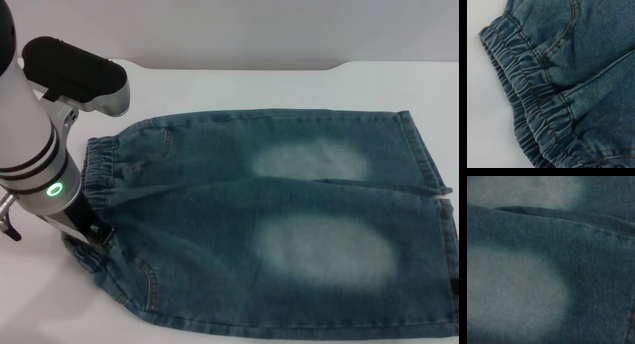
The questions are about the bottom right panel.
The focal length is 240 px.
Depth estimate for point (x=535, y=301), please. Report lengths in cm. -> 25.8 centimetres
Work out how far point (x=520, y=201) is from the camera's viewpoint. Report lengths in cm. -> 31.2 centimetres
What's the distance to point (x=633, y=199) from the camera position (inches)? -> 10.8 inches
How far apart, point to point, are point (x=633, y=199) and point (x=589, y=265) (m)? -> 0.098 metres
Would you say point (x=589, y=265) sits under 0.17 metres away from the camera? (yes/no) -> no
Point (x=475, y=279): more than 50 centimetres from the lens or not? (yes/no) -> no
